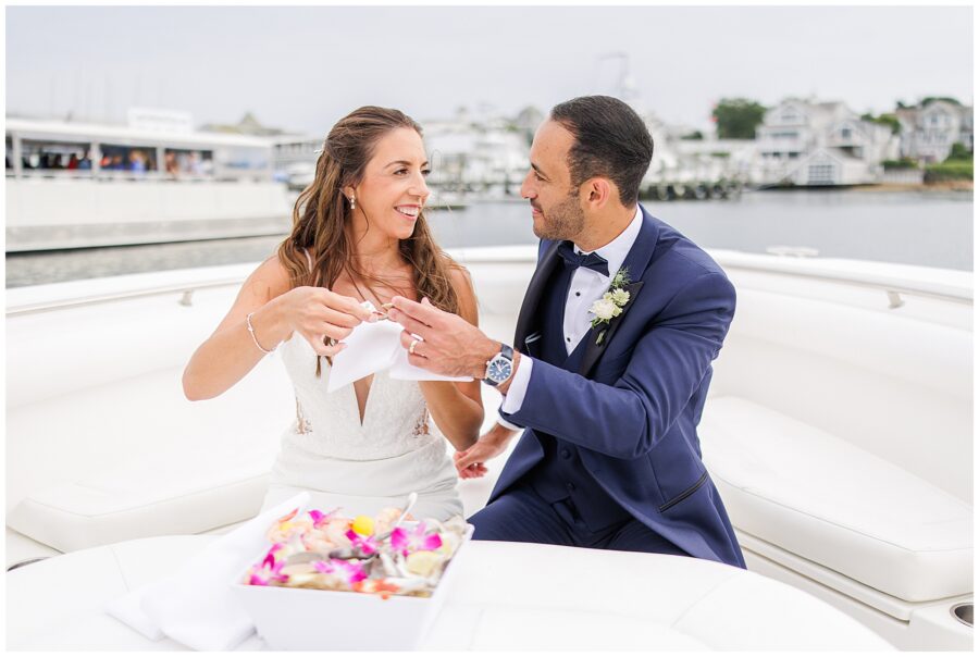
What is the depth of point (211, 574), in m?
1.186
